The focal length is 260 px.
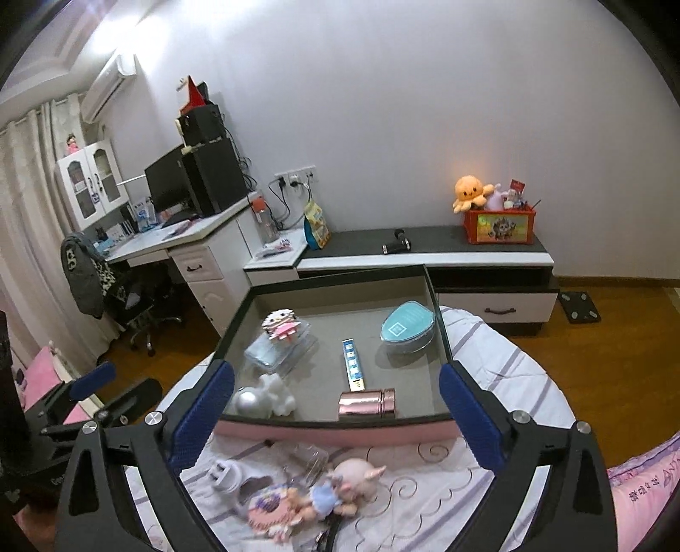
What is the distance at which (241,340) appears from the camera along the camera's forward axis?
0.361 meters

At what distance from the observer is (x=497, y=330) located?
41.89 inches

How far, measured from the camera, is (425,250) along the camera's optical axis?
42.24 inches

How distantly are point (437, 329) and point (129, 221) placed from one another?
102.64 inches

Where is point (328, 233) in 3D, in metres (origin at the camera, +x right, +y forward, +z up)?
(-0.034, 1.391, 0.311)

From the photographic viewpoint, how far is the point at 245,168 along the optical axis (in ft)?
4.375

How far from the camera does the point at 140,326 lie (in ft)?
5.192

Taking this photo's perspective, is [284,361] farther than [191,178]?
No

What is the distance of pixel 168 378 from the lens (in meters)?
1.318

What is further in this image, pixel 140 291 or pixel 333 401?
pixel 140 291

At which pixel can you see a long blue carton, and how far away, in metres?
(353, 364), 0.287 metres

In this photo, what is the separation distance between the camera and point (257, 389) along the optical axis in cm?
26.2

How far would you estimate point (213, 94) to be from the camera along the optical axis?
106.3cm

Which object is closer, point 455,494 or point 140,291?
point 455,494

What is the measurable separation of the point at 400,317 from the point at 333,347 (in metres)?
0.098

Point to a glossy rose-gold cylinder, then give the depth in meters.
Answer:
(367, 402), 0.217 meters

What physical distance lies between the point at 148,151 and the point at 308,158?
1340mm

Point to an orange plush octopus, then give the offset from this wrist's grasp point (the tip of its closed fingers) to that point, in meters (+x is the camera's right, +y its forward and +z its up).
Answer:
(469, 191), offset (0.566, 0.814, 0.456)

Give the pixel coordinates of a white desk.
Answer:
(191, 238)

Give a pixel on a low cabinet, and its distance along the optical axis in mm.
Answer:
(424, 250), 1075 mm

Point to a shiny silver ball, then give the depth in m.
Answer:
[250,401], 0.248 m

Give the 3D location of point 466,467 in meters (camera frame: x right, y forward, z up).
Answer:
(0.121, 0.177, -0.161)

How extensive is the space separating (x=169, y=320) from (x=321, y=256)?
148.6 centimetres
